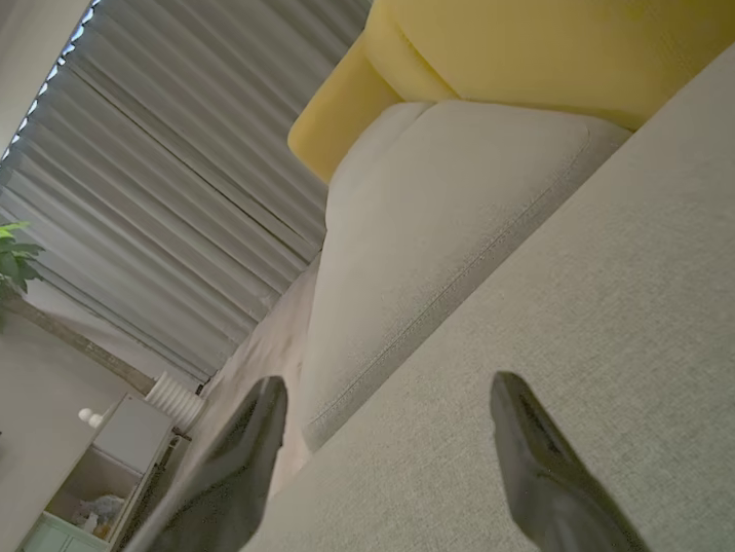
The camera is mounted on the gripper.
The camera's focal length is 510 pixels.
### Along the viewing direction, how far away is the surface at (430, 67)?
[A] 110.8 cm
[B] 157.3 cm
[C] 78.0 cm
[B] 157.3 cm

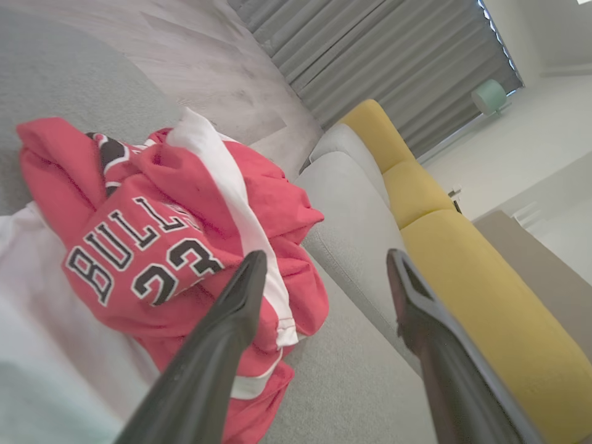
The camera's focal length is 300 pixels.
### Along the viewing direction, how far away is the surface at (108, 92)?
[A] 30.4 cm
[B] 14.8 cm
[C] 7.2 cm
[A] 30.4 cm

